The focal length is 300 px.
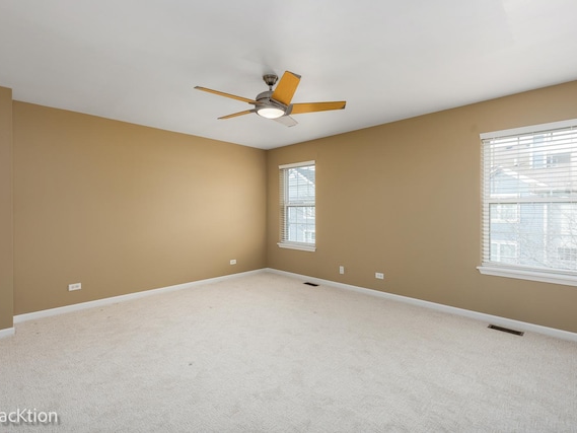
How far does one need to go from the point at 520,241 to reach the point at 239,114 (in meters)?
3.41

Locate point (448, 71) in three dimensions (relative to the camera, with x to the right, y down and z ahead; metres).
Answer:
(1.50, -1.35, 2.79)

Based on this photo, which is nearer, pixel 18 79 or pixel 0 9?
pixel 0 9

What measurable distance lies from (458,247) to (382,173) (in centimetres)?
147

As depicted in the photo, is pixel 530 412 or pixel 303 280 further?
pixel 303 280

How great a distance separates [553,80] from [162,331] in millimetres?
4792

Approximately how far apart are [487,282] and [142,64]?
14.2 feet

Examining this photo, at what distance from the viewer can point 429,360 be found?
2634mm

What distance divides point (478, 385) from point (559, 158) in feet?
8.23

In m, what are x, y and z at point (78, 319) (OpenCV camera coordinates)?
(-2.50, 1.24, 3.64)

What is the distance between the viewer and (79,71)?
285 cm

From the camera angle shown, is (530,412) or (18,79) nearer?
(530,412)

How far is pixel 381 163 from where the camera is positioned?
4.52m

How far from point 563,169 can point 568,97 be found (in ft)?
2.36

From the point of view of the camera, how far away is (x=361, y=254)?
4783 mm

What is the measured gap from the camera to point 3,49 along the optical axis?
8.09 feet

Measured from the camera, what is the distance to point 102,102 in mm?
3658

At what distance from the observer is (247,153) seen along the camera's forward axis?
19.6 ft

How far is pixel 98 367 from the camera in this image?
2549 mm

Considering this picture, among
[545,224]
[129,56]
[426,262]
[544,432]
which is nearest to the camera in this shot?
[544,432]

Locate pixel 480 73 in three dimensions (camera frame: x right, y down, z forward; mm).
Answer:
(1816, -1353, 2829)

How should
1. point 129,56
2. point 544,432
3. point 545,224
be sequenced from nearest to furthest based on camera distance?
point 544,432 < point 129,56 < point 545,224

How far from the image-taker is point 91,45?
2402 millimetres
